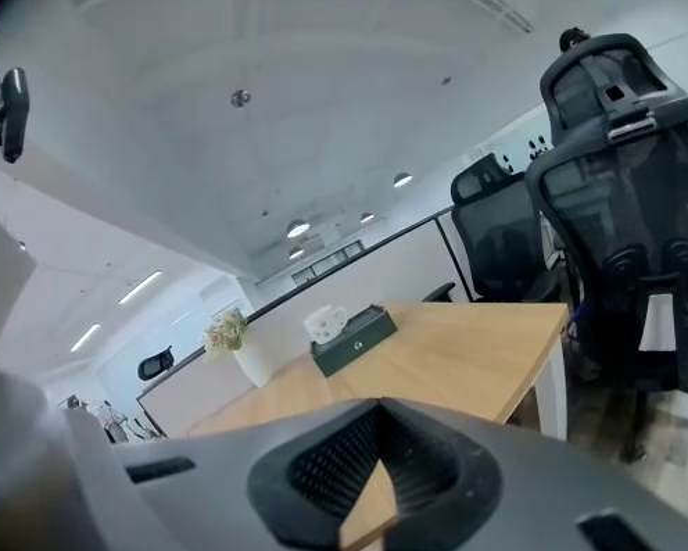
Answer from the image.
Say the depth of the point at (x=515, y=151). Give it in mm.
3917 mm from the camera.
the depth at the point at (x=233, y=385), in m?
I'd say 0.794 m.
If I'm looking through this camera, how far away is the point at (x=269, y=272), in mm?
Approximately 6281 mm.
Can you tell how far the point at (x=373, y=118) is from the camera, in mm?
Close to 3609 mm.
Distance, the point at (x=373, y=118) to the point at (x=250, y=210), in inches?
Around 126.9 in.
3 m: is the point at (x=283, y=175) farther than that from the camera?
yes
